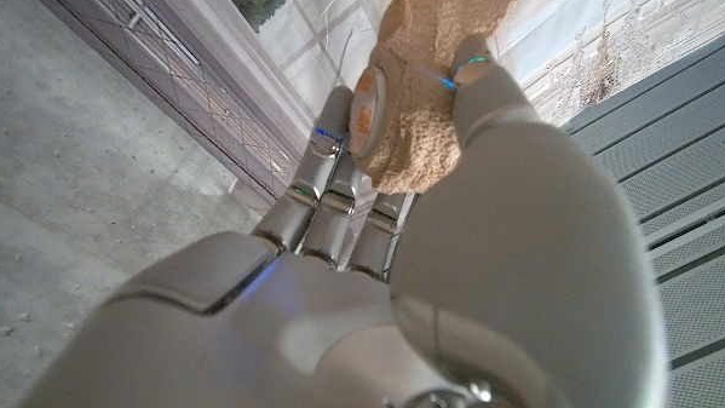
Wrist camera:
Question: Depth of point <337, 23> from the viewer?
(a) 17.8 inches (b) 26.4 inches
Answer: a

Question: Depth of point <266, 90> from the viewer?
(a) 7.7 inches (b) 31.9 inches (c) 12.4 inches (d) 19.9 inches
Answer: d

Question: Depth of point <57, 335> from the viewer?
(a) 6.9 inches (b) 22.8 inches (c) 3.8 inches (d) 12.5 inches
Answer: d

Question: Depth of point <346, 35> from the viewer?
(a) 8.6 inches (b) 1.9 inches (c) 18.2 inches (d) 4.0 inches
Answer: c

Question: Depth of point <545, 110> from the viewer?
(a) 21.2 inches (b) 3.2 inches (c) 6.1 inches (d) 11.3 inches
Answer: a

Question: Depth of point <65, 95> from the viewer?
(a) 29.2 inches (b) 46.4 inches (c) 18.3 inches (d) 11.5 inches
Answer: c

